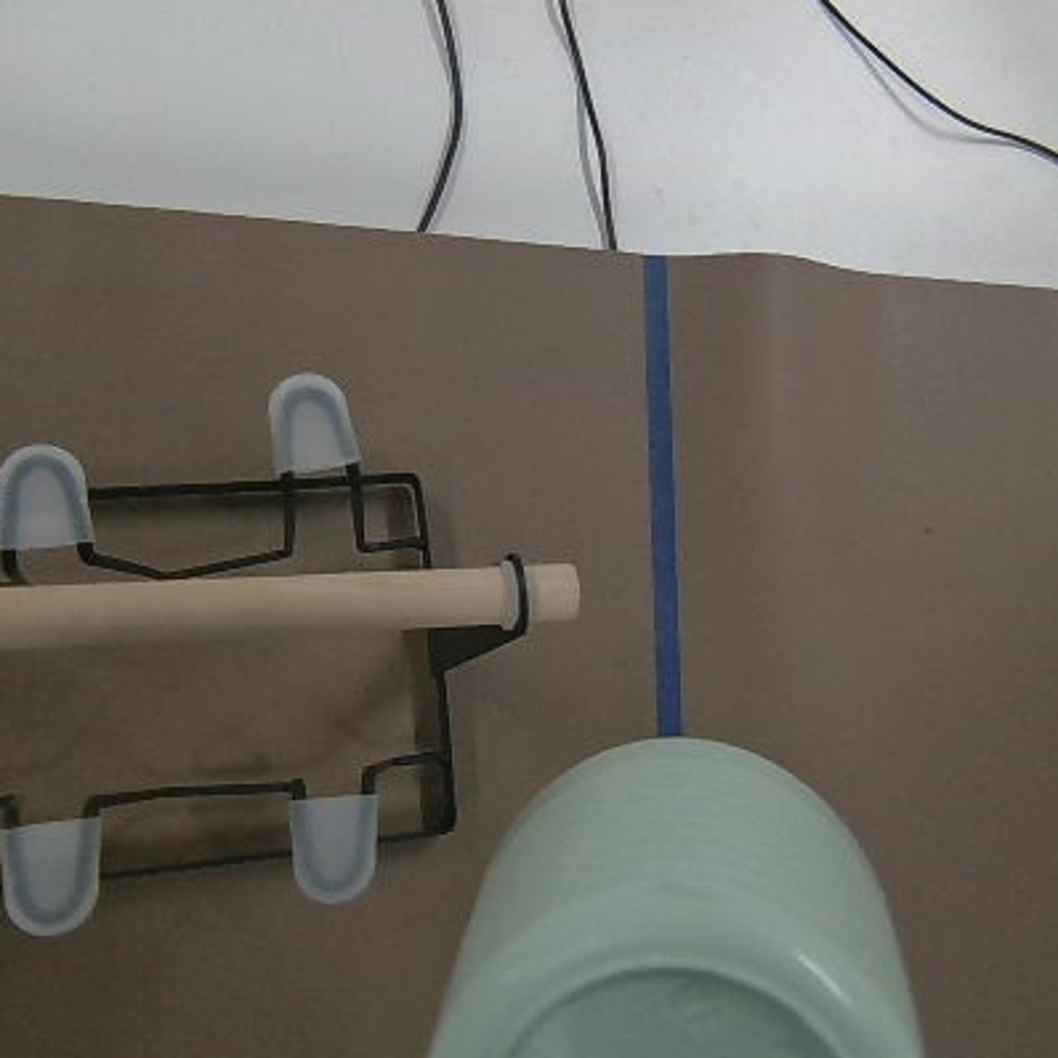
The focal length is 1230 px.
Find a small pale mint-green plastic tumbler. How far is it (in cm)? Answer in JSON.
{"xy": [681, 947], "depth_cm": 13.1}
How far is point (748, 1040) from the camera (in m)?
0.131
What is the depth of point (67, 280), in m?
0.460
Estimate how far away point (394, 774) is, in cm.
44.9
